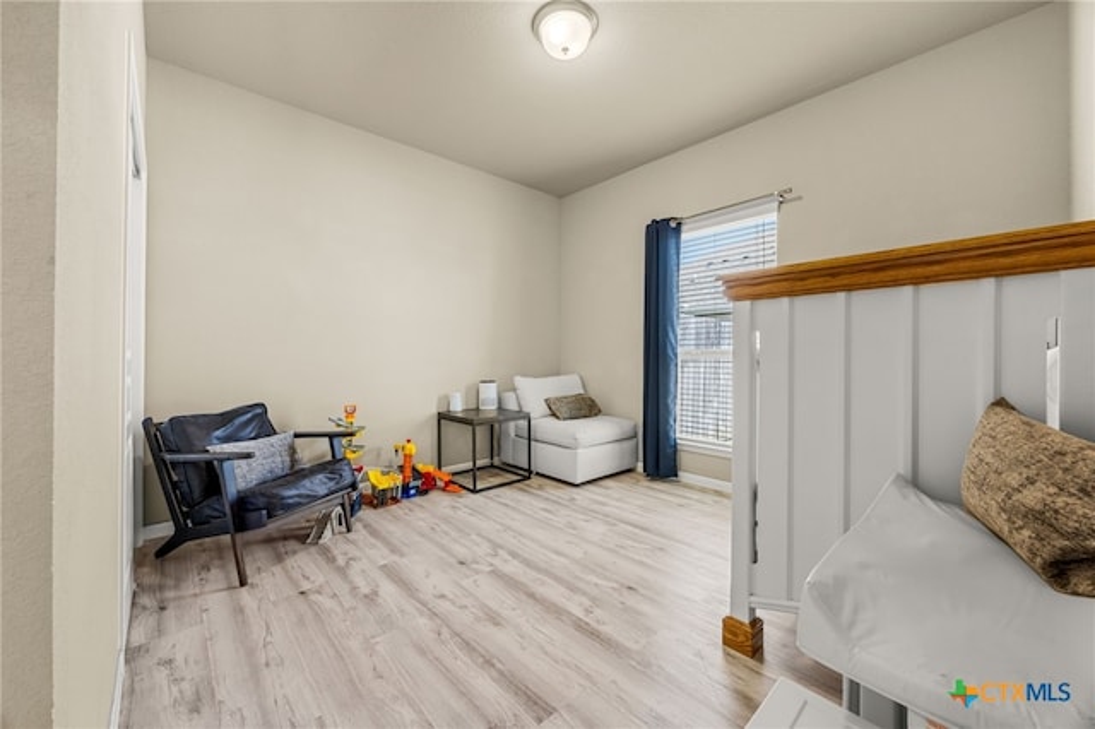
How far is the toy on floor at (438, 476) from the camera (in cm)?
348.2
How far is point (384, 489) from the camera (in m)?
3.123
